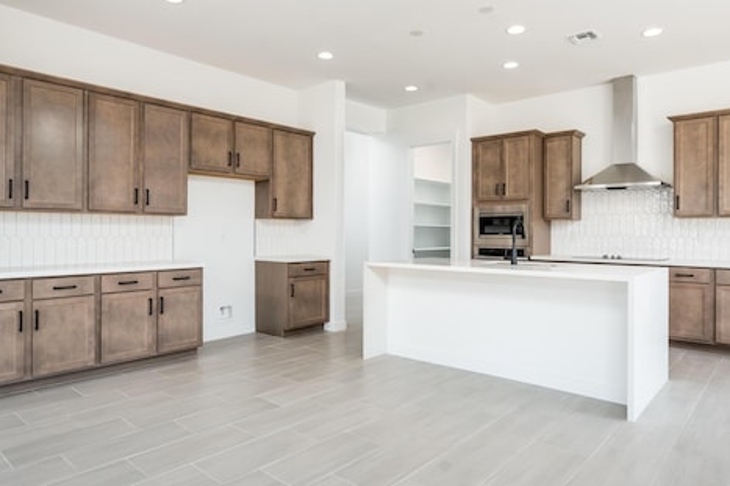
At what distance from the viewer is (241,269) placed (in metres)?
5.88

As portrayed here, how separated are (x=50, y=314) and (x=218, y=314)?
1.99m

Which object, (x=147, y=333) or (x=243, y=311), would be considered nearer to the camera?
(x=147, y=333)

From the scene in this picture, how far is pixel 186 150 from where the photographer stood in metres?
4.95

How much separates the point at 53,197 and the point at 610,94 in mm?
5978

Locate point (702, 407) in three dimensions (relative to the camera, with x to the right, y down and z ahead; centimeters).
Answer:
(229, 111, 332)

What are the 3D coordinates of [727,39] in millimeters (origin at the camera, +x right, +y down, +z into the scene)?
(3390, -1890, 4746)

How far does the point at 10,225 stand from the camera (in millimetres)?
4136

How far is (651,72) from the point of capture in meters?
5.70

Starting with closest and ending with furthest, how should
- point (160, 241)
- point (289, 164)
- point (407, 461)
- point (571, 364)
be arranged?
point (407, 461) → point (571, 364) → point (160, 241) → point (289, 164)

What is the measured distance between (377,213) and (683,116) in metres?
4.74

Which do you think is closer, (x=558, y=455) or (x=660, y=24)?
(x=558, y=455)

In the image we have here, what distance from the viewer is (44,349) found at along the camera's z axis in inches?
147

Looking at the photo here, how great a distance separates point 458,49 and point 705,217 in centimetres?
320

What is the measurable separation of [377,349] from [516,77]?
357cm

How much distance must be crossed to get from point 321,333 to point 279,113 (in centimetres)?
278

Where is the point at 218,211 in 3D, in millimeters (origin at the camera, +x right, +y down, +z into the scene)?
(-1637, -340, 5657)

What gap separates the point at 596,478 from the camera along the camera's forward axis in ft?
7.60

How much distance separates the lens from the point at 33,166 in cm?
393

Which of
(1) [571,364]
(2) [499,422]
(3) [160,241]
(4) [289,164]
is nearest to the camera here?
(2) [499,422]

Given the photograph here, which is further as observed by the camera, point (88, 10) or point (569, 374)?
point (88, 10)

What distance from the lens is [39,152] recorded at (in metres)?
3.97

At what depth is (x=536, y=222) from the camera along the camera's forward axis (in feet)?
20.5
